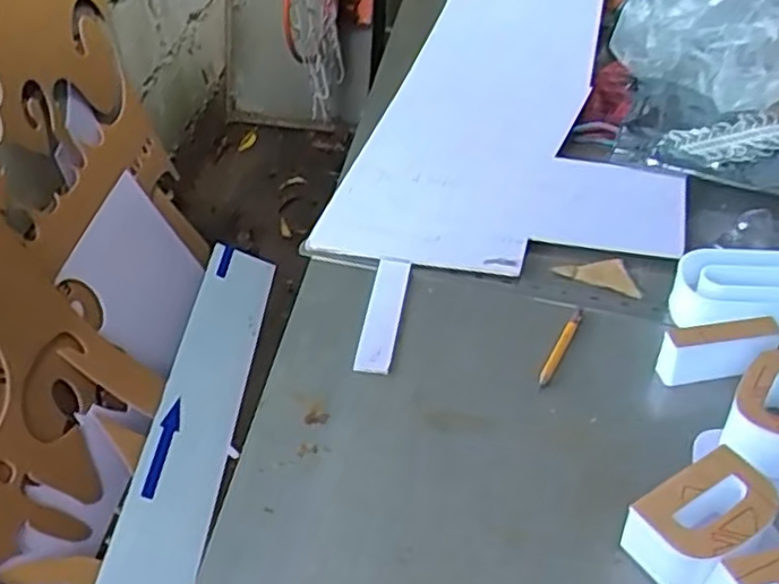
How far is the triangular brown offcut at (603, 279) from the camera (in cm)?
67.0
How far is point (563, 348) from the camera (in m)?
0.610
